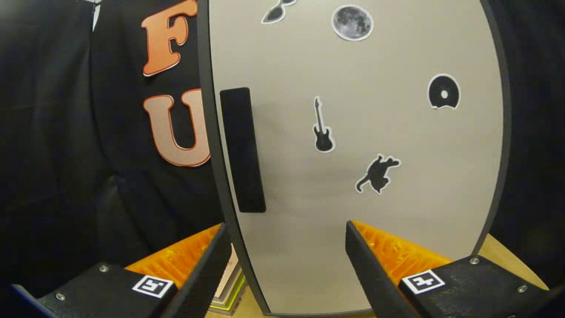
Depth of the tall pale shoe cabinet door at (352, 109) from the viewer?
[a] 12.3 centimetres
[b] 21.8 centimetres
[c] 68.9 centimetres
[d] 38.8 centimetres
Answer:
b
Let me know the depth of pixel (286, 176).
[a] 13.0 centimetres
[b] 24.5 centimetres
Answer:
b
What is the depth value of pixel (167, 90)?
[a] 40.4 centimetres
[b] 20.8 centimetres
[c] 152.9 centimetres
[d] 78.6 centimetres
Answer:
d
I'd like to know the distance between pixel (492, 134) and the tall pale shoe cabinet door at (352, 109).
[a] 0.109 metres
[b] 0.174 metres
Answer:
b
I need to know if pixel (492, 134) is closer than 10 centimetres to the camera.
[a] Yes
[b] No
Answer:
b
